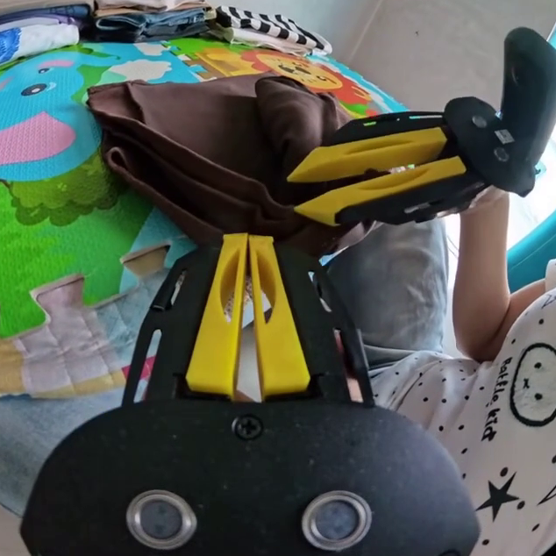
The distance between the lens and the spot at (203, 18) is 51.0 cm.
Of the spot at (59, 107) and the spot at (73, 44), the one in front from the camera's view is the spot at (59, 107).
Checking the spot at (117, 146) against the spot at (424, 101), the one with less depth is the spot at (117, 146).
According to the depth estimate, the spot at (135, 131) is 22.5 cm from the camera.
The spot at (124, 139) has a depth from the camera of 23.3 cm.
